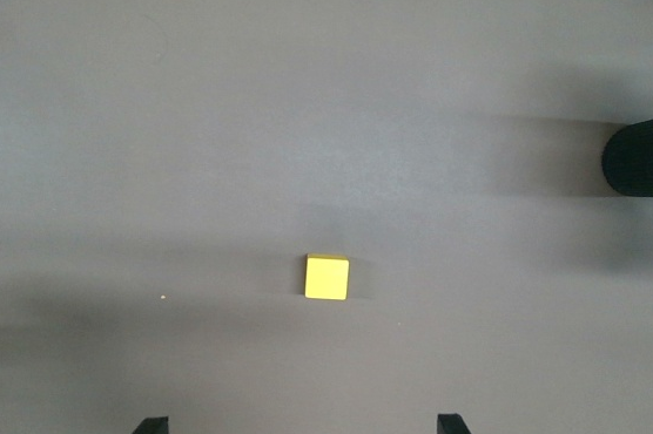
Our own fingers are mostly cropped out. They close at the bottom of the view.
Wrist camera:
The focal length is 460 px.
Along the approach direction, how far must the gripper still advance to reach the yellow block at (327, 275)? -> 389 millimeters
